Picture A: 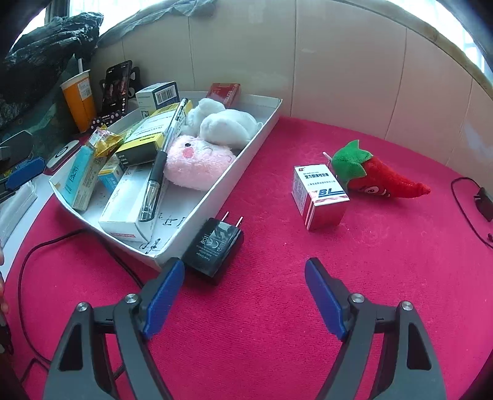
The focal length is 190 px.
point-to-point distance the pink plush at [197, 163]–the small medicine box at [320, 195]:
10.3 cm.
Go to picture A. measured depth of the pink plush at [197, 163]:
15.3 cm.
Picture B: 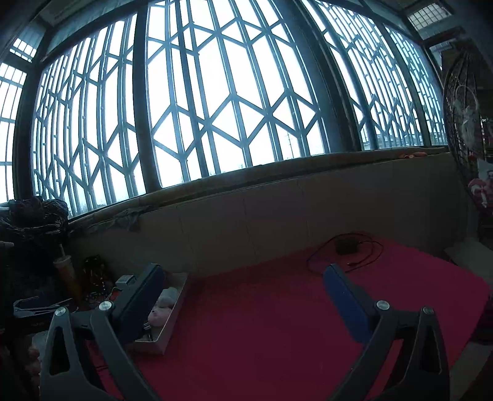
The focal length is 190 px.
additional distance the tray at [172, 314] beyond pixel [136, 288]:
28.9 cm.
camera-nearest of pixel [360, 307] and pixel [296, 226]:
Pixel [360, 307].
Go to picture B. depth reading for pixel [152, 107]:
68.3 cm.
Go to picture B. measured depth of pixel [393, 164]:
66.1 cm.
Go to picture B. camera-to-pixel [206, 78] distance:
71.1 cm.
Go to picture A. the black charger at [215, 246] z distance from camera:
12.8 cm.
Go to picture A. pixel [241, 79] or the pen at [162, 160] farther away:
Pixel [241, 79].
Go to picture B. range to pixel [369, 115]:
77.9 cm.
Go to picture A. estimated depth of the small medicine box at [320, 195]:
13.8 cm.
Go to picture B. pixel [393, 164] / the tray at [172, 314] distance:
101.0 cm.
